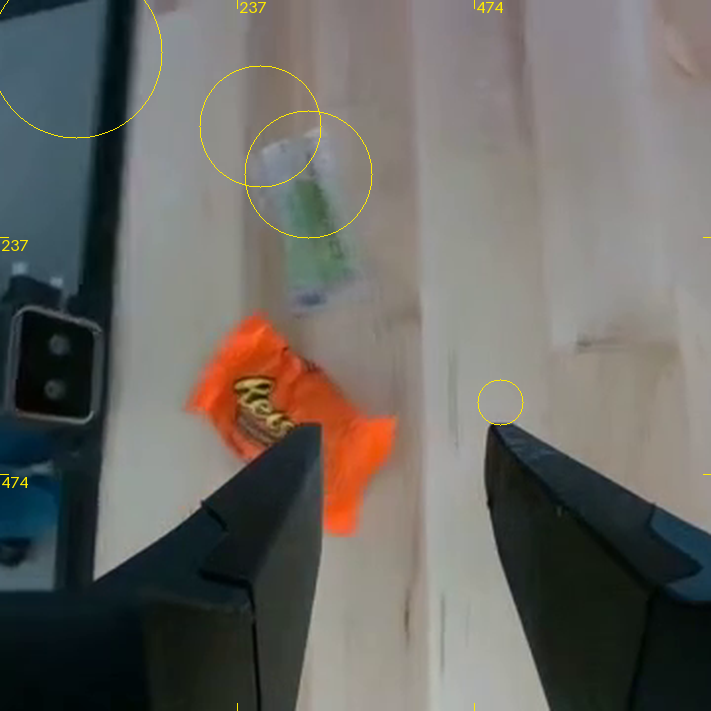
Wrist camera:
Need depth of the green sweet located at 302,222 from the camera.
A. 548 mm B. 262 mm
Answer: B
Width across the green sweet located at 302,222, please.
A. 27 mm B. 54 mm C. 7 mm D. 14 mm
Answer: A
